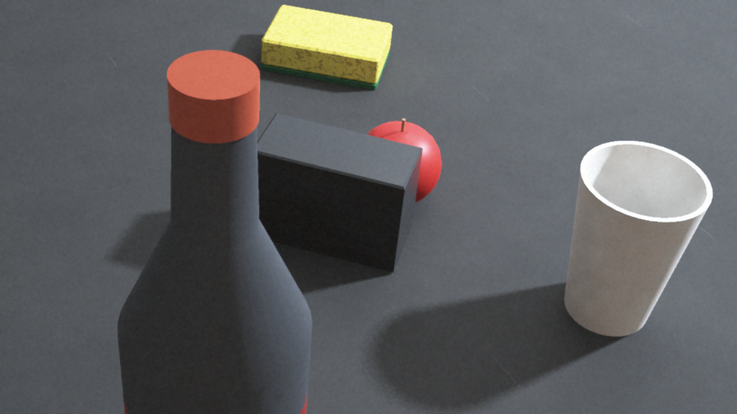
**Question:** What's the depth of the block near (x=336, y=190) in this frame?
**Answer:** 688 mm

**Question:** Guess how far the sponge near (x=326, y=47) is from the lens.
**Answer:** 884 mm

**Question:** How far away from the viewer does the spot at pixel (x=615, y=134) sit?
**Answer:** 875 mm

**Question:** What distance is the cup near (x=626, y=242) from the camera at?
**Answer:** 628 mm

**Question:** How much distance separates the camera from the bottle near (x=215, y=266)?
**Answer:** 369 mm

**Question:** What is the direct line distance between the sponge near (x=326, y=47) and the block near (x=336, y=190)?
**Answer:** 233 mm

**Question:** What's the depth of the spot at pixel (x=115, y=351) in this frame?
**Answer:** 642 mm

**Question:** How far away from the viewer does the spot at pixel (x=113, y=330) sit?
**Answer:** 655 mm

